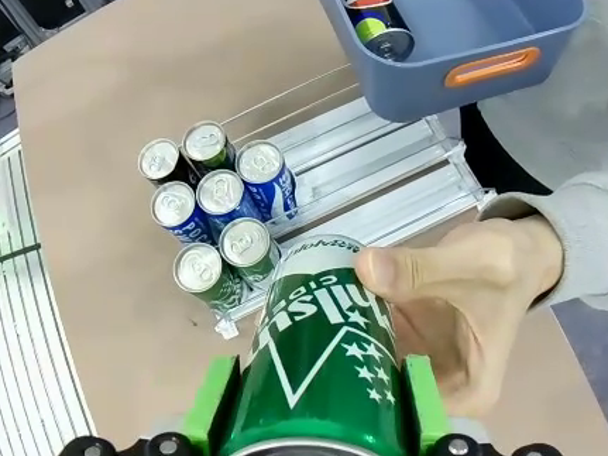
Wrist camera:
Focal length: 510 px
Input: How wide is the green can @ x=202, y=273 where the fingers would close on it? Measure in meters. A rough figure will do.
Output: 0.04
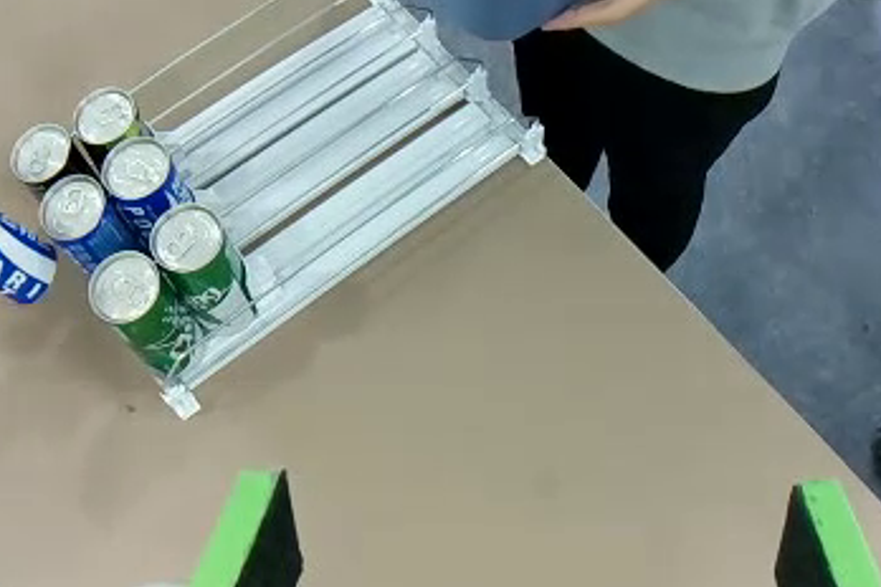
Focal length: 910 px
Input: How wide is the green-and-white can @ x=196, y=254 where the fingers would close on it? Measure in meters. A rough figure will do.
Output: 0.05
